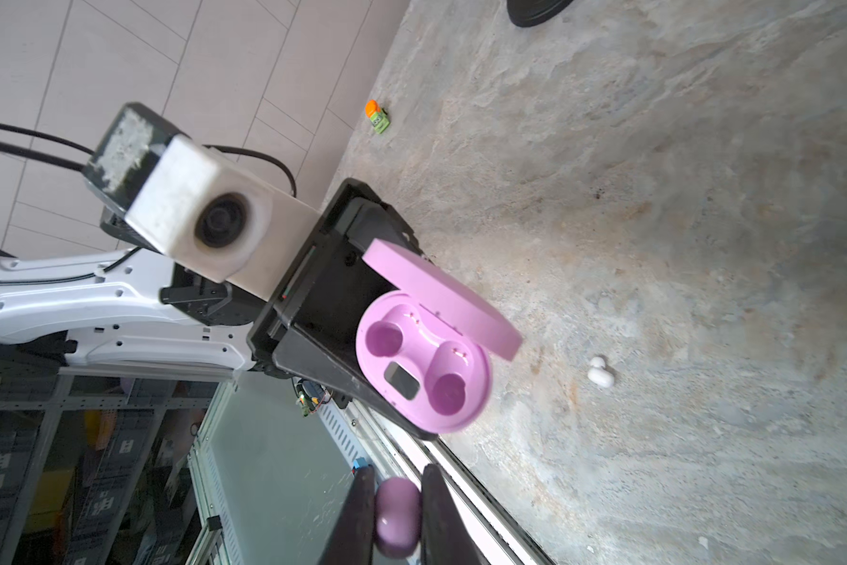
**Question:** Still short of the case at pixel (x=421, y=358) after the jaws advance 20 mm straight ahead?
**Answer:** yes

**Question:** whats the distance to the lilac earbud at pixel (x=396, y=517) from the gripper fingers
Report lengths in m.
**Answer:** That's about 0.012 m.

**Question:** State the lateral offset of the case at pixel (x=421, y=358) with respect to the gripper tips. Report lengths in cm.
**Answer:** Close to 1.3 cm right.

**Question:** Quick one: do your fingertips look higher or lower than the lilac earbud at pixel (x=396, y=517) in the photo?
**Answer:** The fingertips are higher in the photo.

